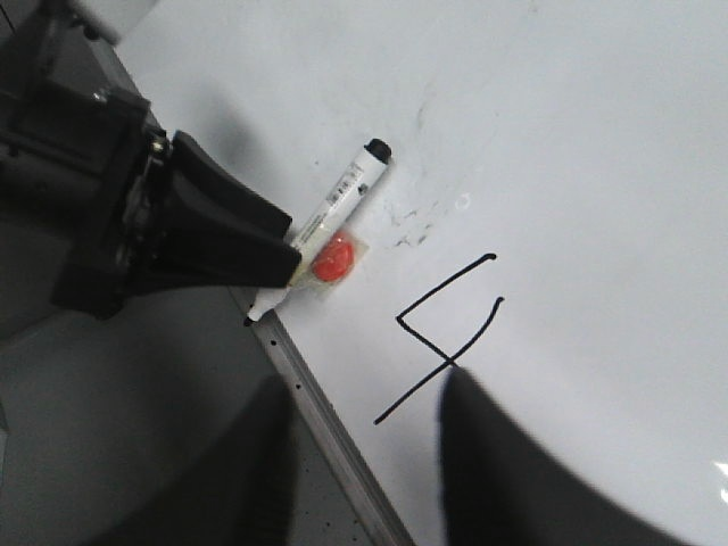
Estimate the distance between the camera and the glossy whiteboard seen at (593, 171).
Approximately 9.2 inches

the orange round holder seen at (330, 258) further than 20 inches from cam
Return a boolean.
False

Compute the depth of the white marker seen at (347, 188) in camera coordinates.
Approximately 11.2 inches

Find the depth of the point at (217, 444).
Approximately 3.4 inches

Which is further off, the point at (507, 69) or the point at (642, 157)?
The point at (507, 69)

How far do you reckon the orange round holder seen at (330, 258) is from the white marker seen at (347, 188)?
Approximately 1.7 inches

